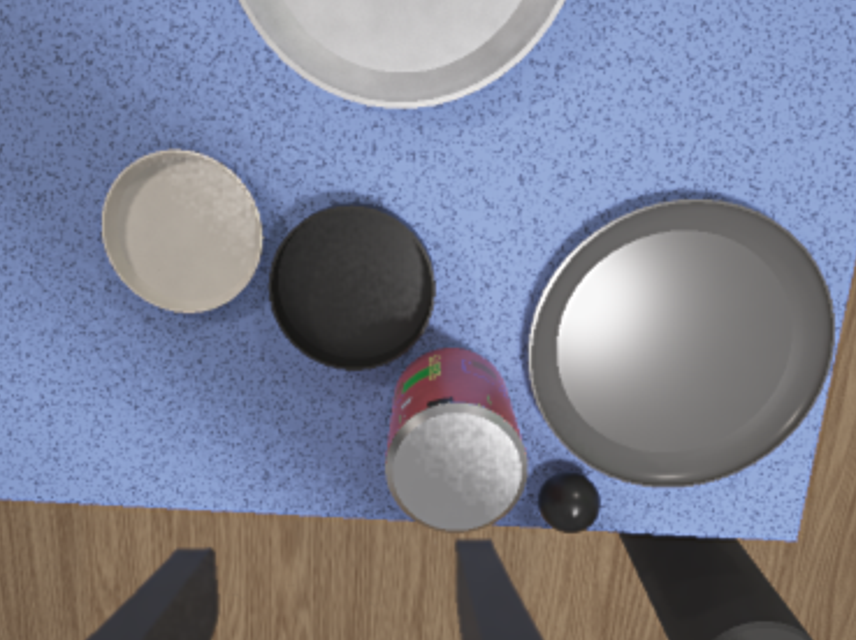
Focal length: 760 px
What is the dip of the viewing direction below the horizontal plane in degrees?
76°
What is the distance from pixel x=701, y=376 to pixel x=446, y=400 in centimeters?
19 centimeters
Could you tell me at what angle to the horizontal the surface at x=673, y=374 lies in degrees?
0°
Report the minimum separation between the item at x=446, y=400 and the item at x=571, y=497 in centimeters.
4 centimeters
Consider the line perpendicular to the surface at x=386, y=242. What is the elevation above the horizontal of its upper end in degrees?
90°
